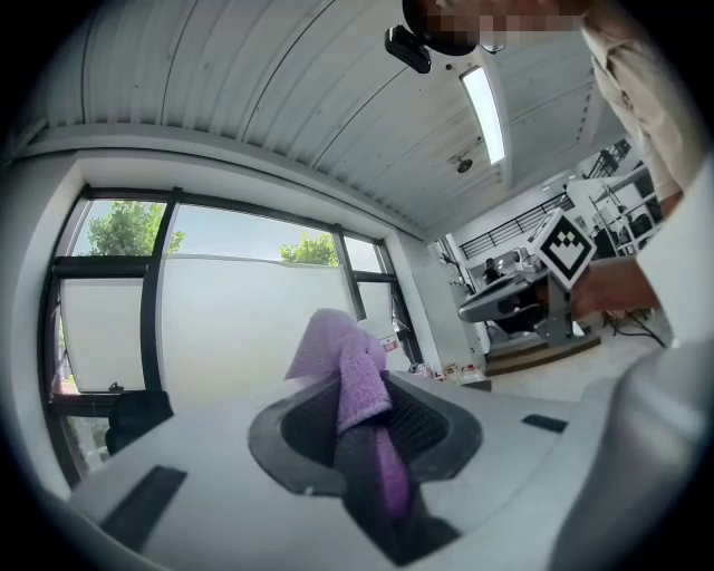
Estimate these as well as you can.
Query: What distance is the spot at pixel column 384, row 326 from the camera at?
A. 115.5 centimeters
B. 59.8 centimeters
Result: A.
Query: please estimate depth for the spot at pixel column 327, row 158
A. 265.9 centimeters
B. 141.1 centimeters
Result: B.
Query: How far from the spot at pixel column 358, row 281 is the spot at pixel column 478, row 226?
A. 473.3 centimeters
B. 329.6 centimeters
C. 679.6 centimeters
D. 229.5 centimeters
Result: A.
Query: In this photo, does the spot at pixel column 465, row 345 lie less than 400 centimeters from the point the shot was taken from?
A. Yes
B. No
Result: A.
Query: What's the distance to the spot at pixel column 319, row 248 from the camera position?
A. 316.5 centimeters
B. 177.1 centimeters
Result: B.
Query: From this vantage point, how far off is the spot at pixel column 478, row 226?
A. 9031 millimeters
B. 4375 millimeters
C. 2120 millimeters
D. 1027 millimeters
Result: B.
